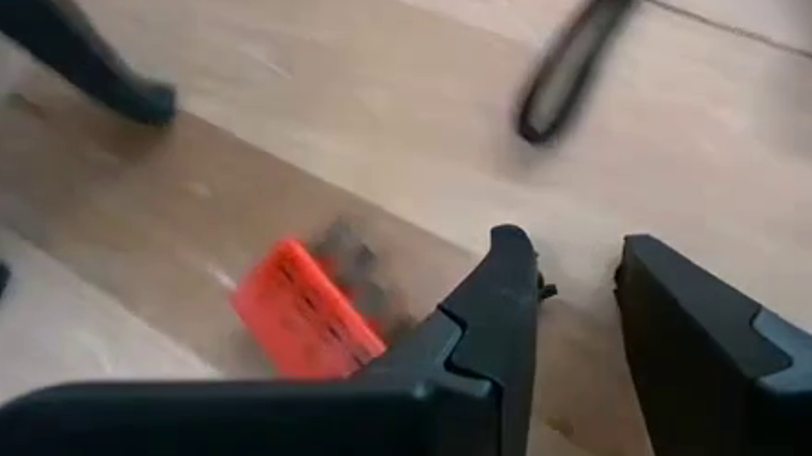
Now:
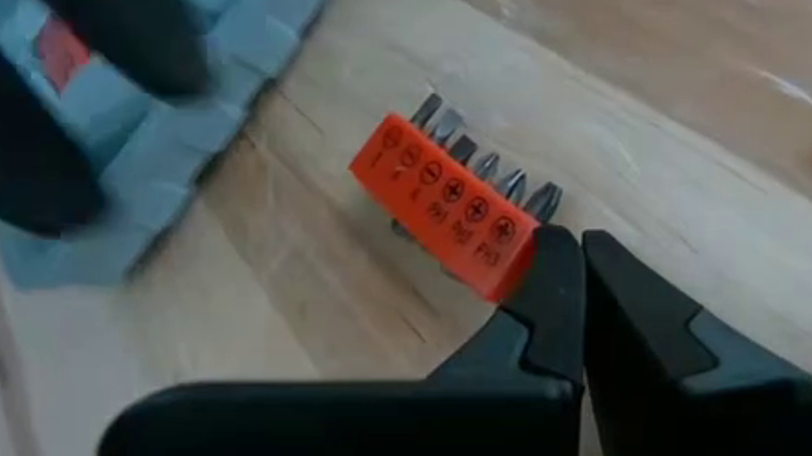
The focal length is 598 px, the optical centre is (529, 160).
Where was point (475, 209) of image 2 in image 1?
moved
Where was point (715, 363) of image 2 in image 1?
on the gripper
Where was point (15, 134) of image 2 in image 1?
out of view
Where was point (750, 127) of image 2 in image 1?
[184, 318]
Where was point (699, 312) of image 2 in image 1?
on the gripper
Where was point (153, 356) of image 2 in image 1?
out of view
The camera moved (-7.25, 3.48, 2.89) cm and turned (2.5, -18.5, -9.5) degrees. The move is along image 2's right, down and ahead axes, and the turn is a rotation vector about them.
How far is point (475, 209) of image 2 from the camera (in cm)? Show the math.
In image 1: it moved, so can't triangulate
Depth by eye: about 11.7 cm
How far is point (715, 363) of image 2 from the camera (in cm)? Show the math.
In image 1: it moves with the camera, so can't triangulate
Depth by eye: about 6.2 cm
